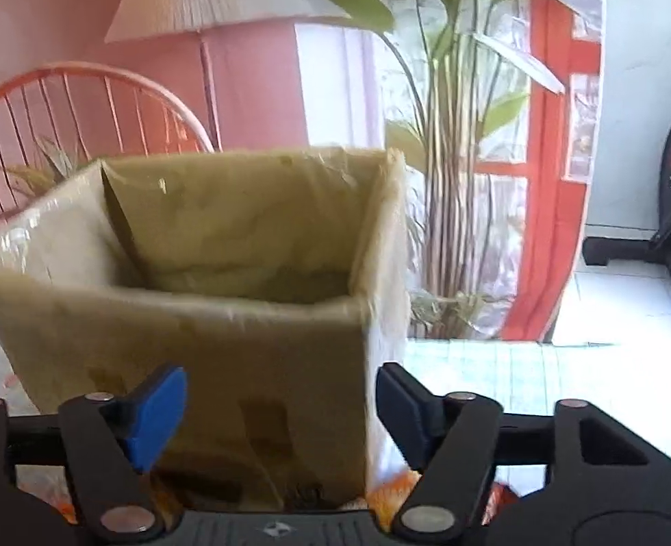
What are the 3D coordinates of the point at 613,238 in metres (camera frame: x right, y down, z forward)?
(0.874, -0.096, 1.440)

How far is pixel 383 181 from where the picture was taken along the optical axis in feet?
1.20

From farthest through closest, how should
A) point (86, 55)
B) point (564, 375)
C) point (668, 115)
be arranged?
point (668, 115) → point (86, 55) → point (564, 375)

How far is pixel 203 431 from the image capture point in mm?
311

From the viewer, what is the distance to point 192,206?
0.45 meters

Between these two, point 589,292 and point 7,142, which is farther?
point 589,292

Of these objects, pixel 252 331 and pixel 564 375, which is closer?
pixel 252 331

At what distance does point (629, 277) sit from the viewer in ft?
4.48

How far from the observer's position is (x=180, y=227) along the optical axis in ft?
1.52

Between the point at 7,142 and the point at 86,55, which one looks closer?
the point at 86,55

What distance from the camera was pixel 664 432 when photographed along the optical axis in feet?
1.26

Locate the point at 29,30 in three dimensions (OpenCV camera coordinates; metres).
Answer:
(-0.355, -0.286, 0.478)

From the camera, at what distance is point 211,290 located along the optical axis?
1.629 ft

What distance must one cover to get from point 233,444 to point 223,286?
205 mm

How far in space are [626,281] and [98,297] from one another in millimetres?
1470

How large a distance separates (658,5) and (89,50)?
1.47 meters

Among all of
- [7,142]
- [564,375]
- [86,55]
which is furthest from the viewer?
[7,142]

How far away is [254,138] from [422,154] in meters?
0.20

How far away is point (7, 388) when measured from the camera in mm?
486

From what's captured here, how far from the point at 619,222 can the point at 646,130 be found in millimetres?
323

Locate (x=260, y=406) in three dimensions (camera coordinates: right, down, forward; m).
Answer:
(-0.041, 0.076, 0.283)

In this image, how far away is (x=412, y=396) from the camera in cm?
10.8

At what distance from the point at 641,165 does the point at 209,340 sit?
5.184 ft
